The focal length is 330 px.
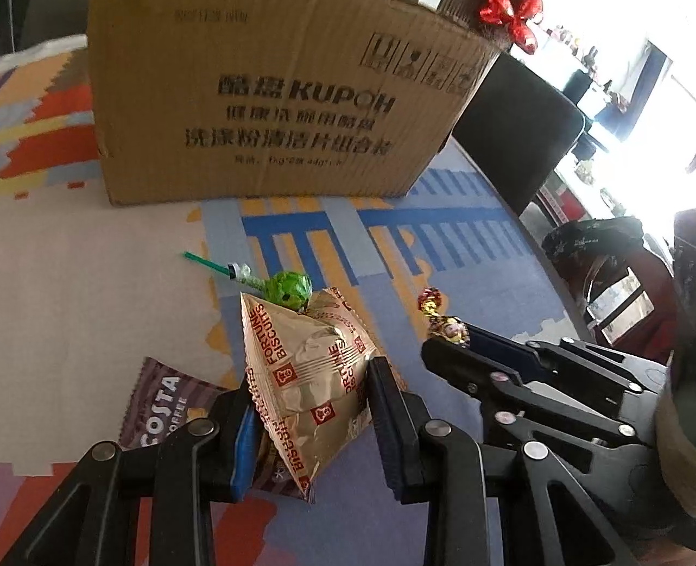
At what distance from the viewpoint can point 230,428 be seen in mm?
74

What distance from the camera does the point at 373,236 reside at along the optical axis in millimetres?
239

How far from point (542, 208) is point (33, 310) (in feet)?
7.199

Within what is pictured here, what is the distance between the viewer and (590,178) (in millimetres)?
1754

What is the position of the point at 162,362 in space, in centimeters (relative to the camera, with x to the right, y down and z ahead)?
(-9.0, 3.9, 14.2)

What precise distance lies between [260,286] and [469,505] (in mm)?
156

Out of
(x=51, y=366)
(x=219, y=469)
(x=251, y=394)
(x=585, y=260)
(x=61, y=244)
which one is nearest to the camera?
(x=219, y=469)

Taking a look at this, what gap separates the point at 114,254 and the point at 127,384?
0.260 ft

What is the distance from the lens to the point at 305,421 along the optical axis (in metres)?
0.086

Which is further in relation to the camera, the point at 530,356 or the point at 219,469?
the point at 530,356

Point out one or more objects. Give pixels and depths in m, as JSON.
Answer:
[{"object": "biscuit packet", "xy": [309, 374], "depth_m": 0.093}, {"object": "coffee sachet", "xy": [163, 401], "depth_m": 0.127}]

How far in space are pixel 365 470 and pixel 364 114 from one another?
196 millimetres

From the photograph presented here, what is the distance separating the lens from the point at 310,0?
0.357 feet

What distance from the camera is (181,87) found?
0.126 metres

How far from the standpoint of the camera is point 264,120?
16.3 cm

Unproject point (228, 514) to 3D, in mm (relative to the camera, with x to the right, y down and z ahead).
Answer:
(-51, 104, 116)

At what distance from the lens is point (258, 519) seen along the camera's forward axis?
119 millimetres

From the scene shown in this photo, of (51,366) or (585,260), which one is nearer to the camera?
(51,366)
